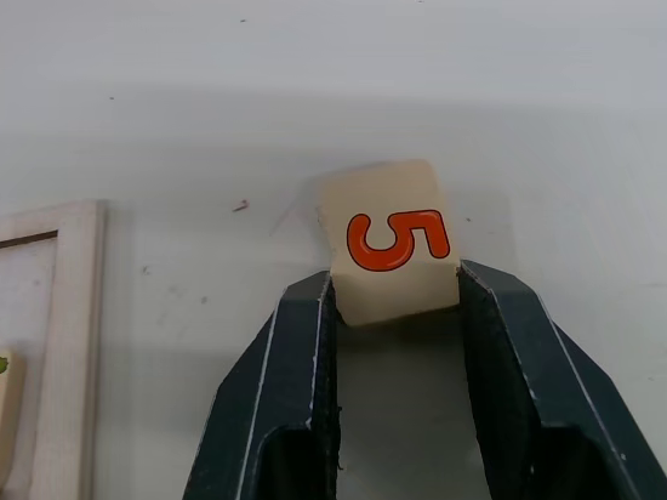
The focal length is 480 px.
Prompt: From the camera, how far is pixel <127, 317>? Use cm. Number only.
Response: 10.1

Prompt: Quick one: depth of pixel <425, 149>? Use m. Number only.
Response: 0.121

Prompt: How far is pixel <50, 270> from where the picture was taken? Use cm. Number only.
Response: 10.7

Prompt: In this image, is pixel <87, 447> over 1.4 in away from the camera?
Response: Yes.

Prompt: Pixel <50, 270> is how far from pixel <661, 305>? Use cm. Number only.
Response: 13.5

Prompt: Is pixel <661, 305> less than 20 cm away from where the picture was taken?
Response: Yes.

